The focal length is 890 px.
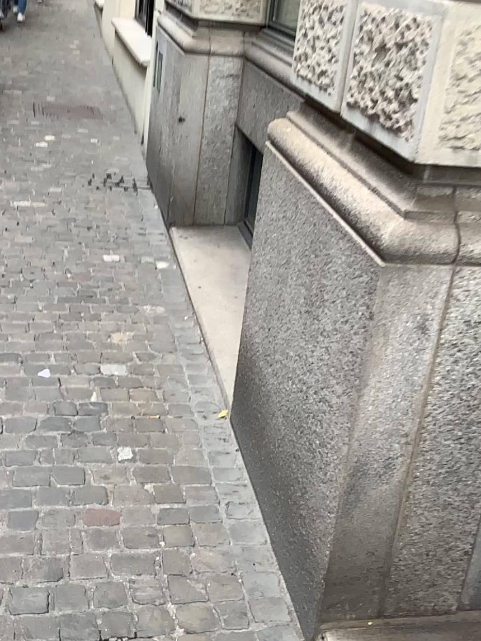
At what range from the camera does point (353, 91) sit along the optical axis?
201 centimetres

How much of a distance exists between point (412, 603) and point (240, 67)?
10.6ft

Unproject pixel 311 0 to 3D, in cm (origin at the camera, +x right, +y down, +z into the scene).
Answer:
(18, -82, 228)

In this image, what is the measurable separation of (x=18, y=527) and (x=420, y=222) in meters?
1.31

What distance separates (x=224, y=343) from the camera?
350cm

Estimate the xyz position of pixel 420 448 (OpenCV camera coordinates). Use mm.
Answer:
(363, 258, 1817)

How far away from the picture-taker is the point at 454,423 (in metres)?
1.81

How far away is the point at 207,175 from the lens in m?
4.77

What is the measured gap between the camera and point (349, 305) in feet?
6.07

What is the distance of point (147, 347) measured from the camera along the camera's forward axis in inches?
133

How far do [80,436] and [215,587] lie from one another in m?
0.77

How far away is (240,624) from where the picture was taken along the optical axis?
202 centimetres

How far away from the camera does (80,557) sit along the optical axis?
2192mm

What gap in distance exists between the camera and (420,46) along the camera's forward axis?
161 cm

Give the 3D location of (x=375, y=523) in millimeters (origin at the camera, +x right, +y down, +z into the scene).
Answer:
(276, 420, 1856)

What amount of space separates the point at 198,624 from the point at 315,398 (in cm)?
58
